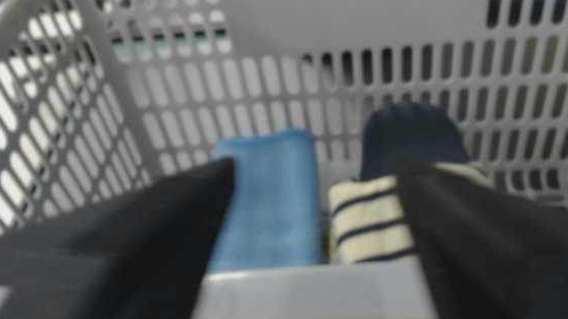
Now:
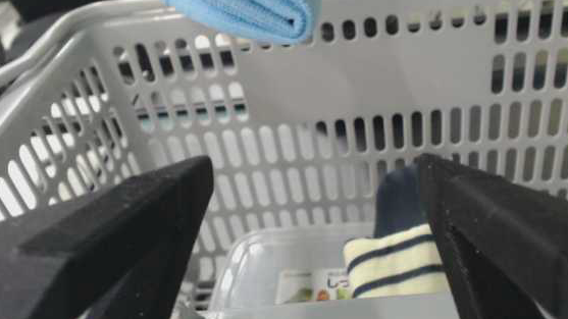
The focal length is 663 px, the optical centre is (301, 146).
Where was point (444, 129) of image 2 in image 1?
[435, 65]
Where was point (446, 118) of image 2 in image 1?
[437, 53]
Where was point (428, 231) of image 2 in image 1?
hidden
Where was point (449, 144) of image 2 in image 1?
[439, 80]
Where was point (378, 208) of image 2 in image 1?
[365, 149]
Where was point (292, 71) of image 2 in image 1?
[277, 1]
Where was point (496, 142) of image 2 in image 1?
[487, 79]
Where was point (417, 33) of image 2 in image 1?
out of view
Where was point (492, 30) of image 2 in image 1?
out of view
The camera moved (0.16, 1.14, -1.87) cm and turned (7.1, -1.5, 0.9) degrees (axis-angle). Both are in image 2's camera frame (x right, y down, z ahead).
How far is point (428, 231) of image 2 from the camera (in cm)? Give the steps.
In image 1: hidden, so can't triangulate
Estimated depth ≈ 37.7 cm
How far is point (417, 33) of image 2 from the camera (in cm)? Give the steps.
In image 1: out of view, so can't triangulate
Estimated depth ≈ 46.4 cm
